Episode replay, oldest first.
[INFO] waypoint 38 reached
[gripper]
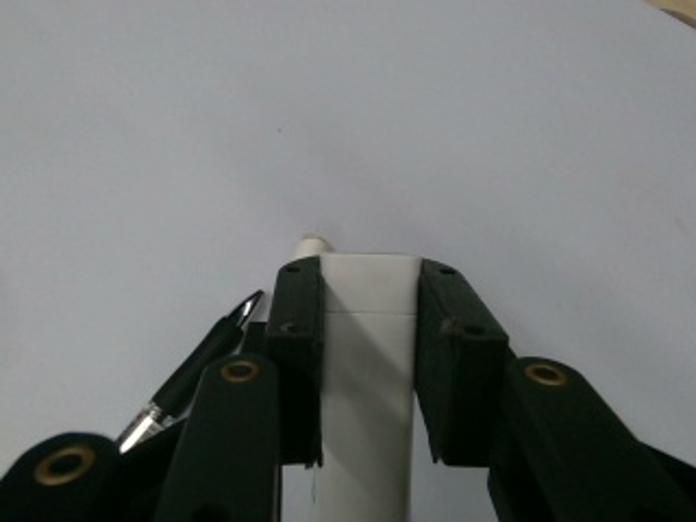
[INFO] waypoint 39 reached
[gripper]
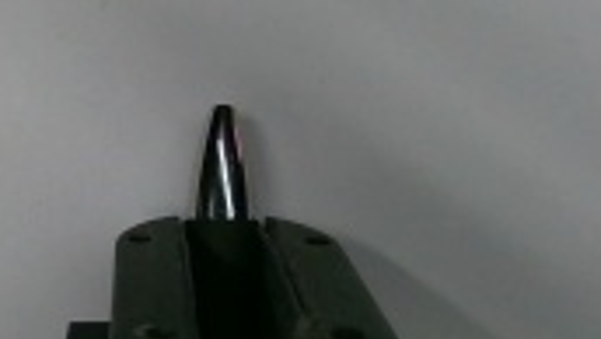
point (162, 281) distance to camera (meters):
0.079
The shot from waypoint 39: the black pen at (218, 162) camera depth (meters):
0.109
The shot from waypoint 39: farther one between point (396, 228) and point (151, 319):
point (396, 228)
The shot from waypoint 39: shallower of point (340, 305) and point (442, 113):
point (340, 305)
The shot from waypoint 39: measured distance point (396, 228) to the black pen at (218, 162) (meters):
0.028
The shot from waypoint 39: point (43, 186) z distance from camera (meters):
0.108
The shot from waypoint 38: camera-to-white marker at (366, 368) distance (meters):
0.092
